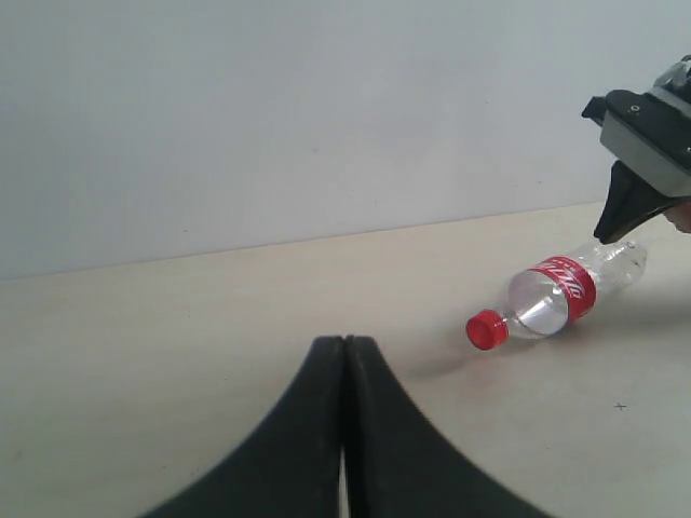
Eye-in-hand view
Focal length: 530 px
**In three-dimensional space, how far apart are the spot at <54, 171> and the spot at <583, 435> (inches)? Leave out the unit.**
23

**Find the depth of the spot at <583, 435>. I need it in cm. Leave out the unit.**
39

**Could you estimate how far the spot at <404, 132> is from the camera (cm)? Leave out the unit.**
68

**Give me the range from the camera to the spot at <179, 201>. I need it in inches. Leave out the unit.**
26

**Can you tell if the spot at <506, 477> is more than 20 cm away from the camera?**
yep

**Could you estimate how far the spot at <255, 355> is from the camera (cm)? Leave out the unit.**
49

